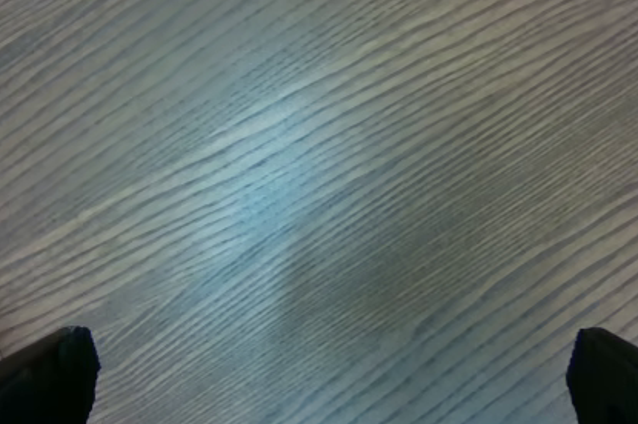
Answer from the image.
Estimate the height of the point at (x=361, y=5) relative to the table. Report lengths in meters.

Its height is 0.00 meters.

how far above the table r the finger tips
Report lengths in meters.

I'd estimate 0.22 meters.

